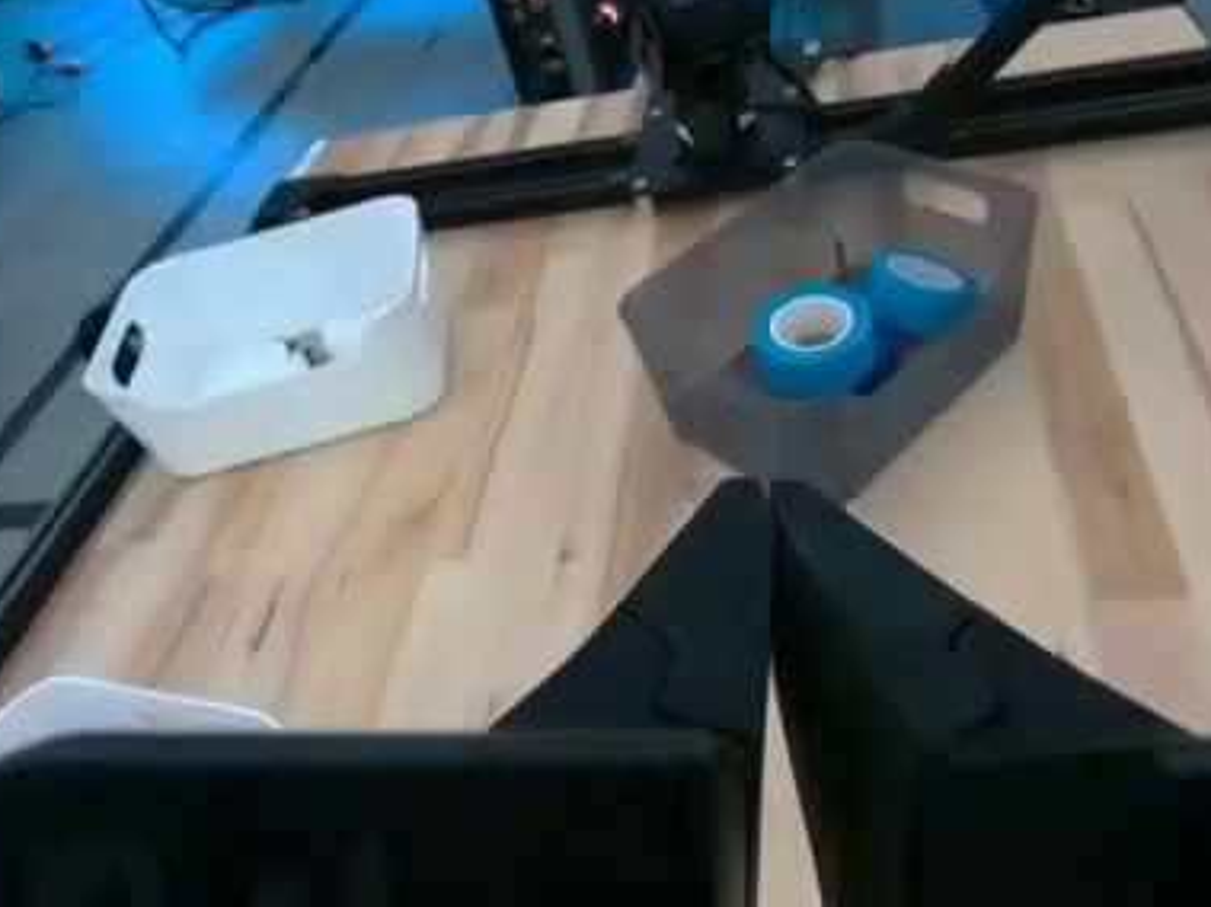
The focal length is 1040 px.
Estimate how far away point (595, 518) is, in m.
0.53
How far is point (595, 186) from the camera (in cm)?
77.0
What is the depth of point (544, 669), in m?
0.47
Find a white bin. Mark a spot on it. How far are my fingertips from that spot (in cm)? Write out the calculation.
Where the fingertips would meet: at (771, 524), depth ≈ 11.0 cm
White bin: at (273, 343), depth ≈ 69.5 cm
Forward = object depth - fingertip depth = 69.5 - 11.0 = 58.5 cm
Right of the fingertips ≈ -28.0 cm
Down from the fingertips ≈ -1.9 cm
Distance = √(forward² + right² + down²) = √(58.5² + (-28.0)² + (-1.9)²) = 64.9 cm
